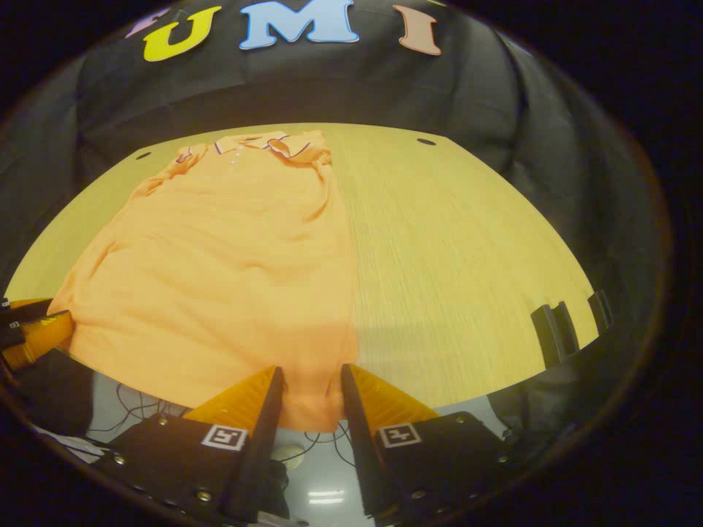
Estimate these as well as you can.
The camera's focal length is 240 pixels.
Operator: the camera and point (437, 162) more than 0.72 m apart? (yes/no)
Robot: No
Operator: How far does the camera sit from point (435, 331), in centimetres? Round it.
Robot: 17
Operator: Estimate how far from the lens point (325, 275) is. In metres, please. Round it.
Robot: 0.20
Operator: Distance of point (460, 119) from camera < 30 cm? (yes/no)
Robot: No
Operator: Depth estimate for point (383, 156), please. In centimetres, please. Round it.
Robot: 41
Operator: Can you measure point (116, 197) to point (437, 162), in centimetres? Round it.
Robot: 65
